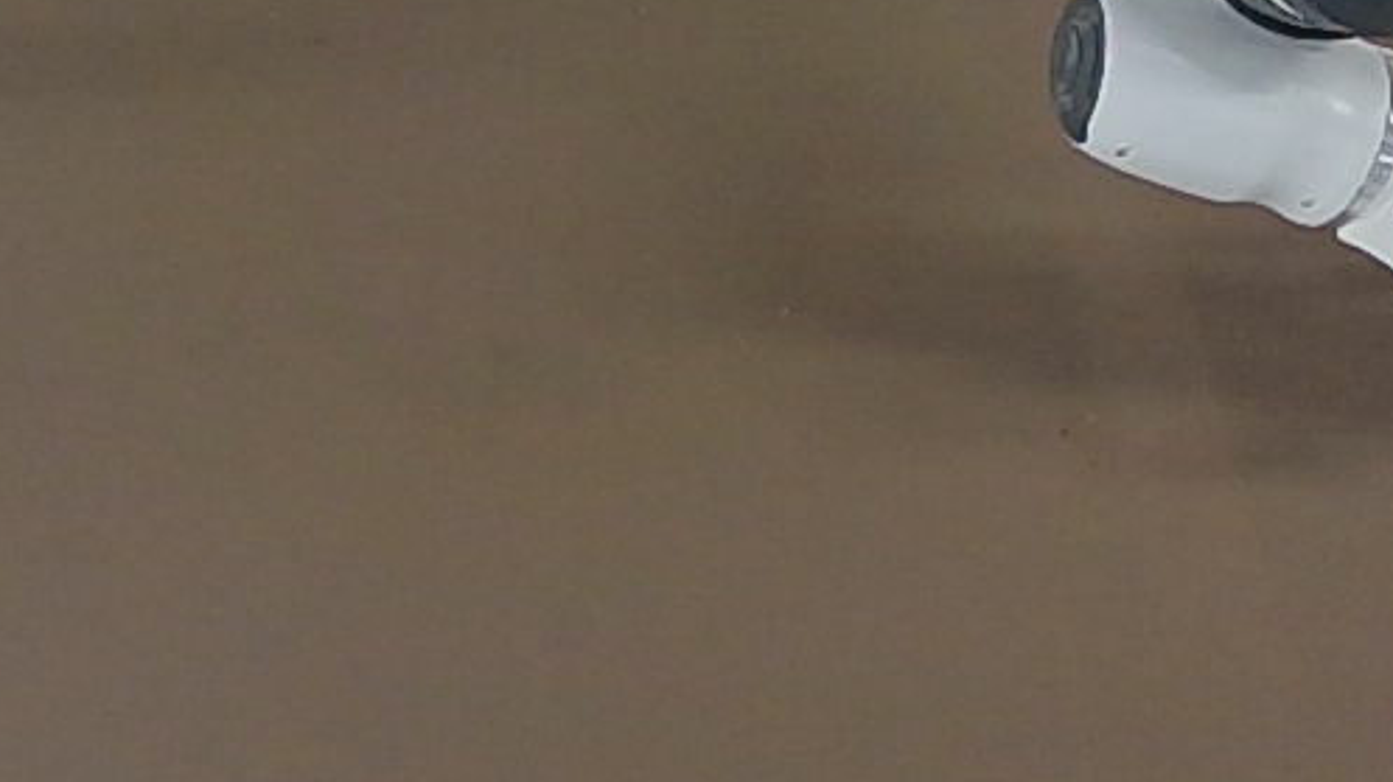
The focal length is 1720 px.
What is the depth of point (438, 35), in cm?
113.4
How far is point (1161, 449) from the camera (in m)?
0.965
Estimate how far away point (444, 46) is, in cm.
112.8
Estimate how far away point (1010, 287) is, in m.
1.026
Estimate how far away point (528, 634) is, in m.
0.899
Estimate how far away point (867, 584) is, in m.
0.919
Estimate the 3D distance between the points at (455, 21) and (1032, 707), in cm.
54.7
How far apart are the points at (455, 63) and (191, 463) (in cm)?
31.6
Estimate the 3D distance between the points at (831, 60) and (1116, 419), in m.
0.294
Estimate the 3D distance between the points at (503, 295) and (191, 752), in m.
0.307
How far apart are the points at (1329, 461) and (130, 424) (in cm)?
67.0
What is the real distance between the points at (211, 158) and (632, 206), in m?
0.263
